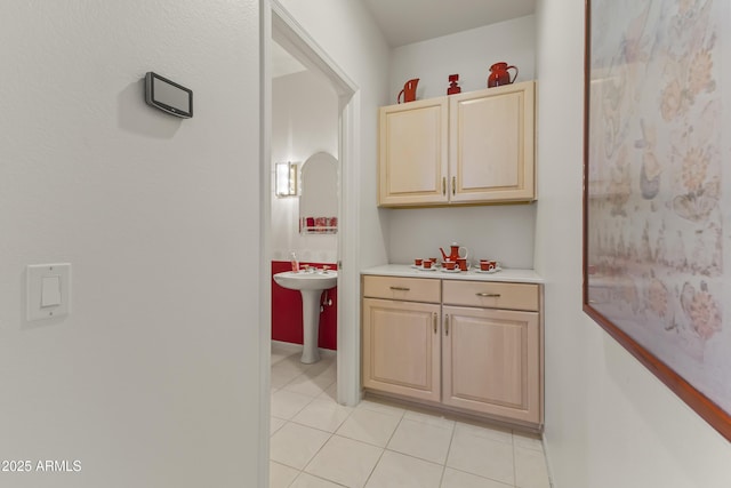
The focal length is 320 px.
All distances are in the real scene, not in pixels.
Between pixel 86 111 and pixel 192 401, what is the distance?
2.82 ft

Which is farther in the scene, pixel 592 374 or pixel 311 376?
pixel 311 376

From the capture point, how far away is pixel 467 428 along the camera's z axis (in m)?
1.97

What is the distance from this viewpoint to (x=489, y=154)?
7.28 ft

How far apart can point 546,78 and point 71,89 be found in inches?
75.9

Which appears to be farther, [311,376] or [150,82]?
[311,376]

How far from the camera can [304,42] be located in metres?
1.59

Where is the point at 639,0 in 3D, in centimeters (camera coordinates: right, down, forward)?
(45, -40, 52)

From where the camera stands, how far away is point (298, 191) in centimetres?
317

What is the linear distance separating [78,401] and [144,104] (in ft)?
2.49

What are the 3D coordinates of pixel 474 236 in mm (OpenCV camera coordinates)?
(872, -64, 2537)

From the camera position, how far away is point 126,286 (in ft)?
2.71

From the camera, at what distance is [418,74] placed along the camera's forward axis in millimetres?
2719

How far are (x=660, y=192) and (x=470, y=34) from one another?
266 centimetres

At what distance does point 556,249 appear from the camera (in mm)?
1368

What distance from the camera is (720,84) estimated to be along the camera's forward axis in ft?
1.09

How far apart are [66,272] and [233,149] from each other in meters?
0.64

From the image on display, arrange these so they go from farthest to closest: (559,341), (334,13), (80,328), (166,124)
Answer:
(334,13), (559,341), (166,124), (80,328)

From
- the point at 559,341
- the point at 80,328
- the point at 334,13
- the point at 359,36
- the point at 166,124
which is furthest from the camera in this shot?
the point at 359,36

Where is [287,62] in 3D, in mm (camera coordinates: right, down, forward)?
(-736, -1707, 2982)

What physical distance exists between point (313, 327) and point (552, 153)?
2.24m

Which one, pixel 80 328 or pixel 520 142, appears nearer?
pixel 80 328

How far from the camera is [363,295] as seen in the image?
7.41 feet
